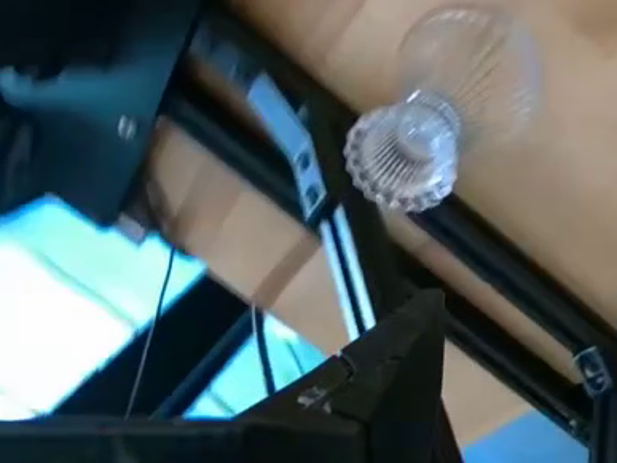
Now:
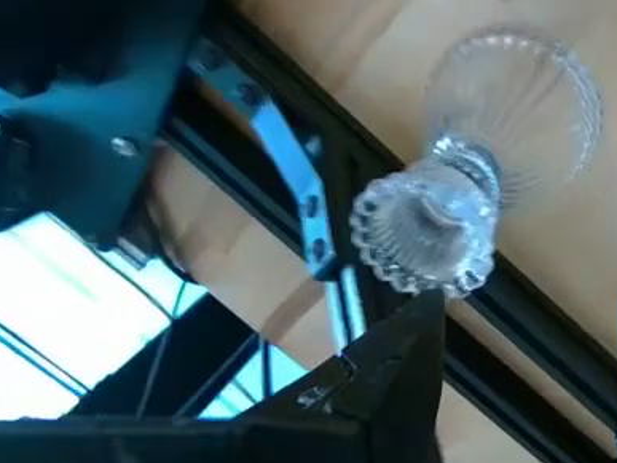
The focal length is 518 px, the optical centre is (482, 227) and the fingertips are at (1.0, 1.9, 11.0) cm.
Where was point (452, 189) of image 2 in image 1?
[426, 124]
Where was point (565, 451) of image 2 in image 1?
[532, 376]
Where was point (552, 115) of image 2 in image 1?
[502, 74]
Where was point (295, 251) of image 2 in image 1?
[289, 210]
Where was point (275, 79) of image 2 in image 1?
[266, 57]
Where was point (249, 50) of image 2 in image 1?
[241, 34]
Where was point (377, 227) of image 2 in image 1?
[365, 154]
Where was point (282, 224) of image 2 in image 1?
[276, 189]
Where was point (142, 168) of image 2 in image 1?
[142, 148]
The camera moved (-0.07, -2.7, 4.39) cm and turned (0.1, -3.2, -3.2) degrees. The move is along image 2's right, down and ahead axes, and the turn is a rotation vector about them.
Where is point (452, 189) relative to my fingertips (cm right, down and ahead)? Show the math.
In image 1: (426, 124)
Lens distortion: small
Corrected for the turn = (426, 124) rotated by (-0.1, 3.2, 3.2) degrees = (461, 123)
Disparity in y = 123 − 189 = -66 px
Pixels from centre = 123 − 227 = -104 px
Depth = (focal length × move down − pixels from centre × move ahead) ÷ disparity = (518 × (-2.7) − (-104) × 4.39) ÷ (-66) = (-1398.6 − (-456.56)) ÷ (-66) = -942.04 ÷ (-66) = 14.3 cm
Right of the camera = (x − centre x) × depth ÷ focal length = (452 − 482) × 14.3 ÷ 518 = -0.8 cm
Down from the camera = (y − centre y) × depth ÷ focal length = (189 − 227) × 14.3 ÷ 518 = -1.0 cm
From the fingertips = (right, down, depth) − fingertips = (-0.8, -1.0, 14.3) − (1.0, 1.9, 11.0) = (-1.8, -2.9, 3.3) cm
Would the fingertips close on that exact spot? no
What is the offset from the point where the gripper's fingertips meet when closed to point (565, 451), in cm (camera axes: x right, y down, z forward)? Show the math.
In image 1: (532, 376)
Lens distortion: small
Corrected for the turn = (532, 376) rotated by (-0.1, 3.2, 3.2) degrees = (553, 381)
Disparity in y = 381 − 451 = -70 px
Pixels from centre = 381 − 227 = 154 px
Depth = (focal length × move down − pixels from centre × move ahead) ÷ disparity = (518 × (-2.7) − 154 × 4.39) ÷ (-70) = (-1398.6 − 676.06) ÷ (-70) = -2074.66 ÷ (-70) = 29.6 cm
Right of the camera = (x − centre x) × depth ÷ focal length = (565 − 482) × 29.6 ÷ 518 = 4.7 cm
Down from the camera = (y − centre y) × depth ÷ focal length = (451 − 227) × 29.6 ÷ 518 = 12.8 cm
From the fingertips = (right, down, depth) − fingertips = (4.7, 12.8, 29.6) − (1.0, 1.9, 11.0) = (3.7, 10.9, 18.6) cm
Would the fingertips close on that exact spot? no
